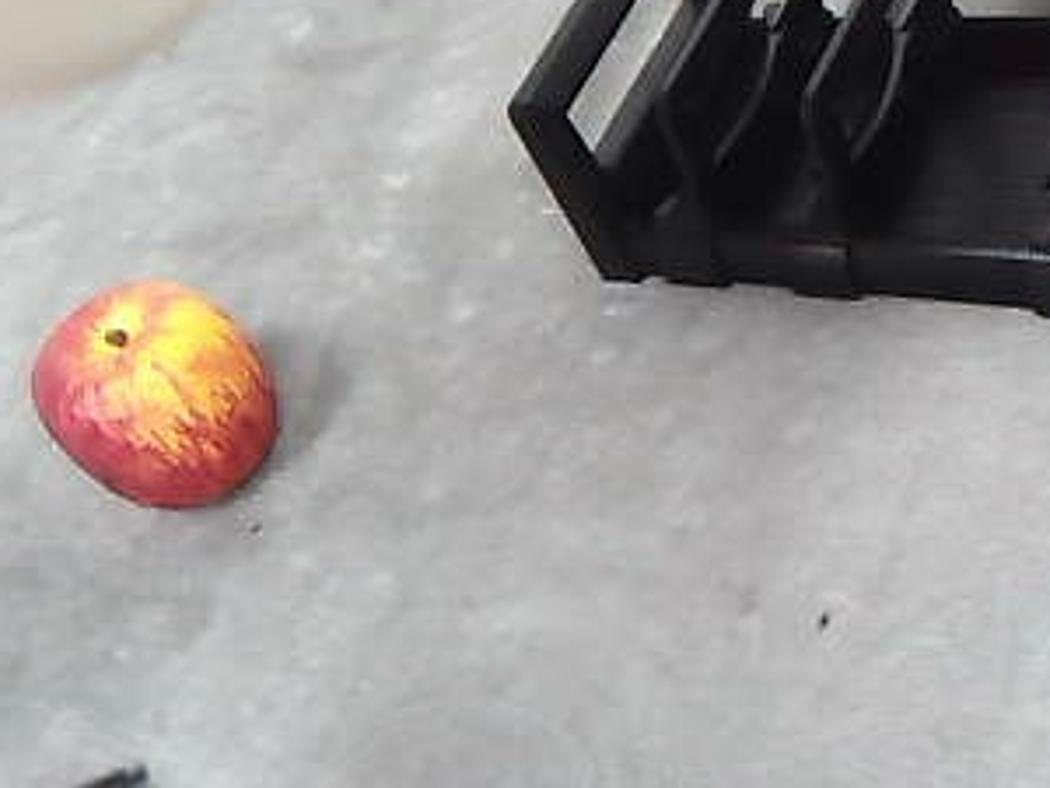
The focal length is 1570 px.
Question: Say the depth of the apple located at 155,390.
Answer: Along the camera's viewing axis, the apple located at 155,390 is 50.9 cm out.

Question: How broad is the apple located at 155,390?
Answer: Side to side, the width of the apple located at 155,390 is about 7.6 cm.

